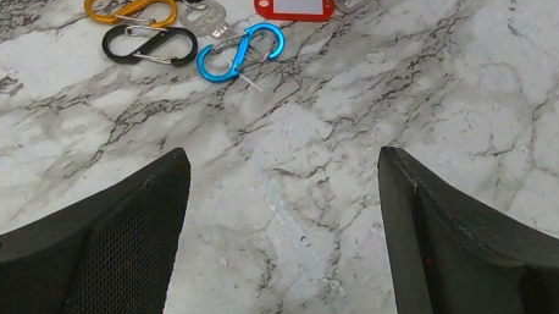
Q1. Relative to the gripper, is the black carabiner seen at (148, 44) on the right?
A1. No.

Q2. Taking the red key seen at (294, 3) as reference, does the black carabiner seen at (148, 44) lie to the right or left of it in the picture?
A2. left

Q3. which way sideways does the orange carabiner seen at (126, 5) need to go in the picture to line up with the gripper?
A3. right

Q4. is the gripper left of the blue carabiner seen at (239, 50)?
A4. No.

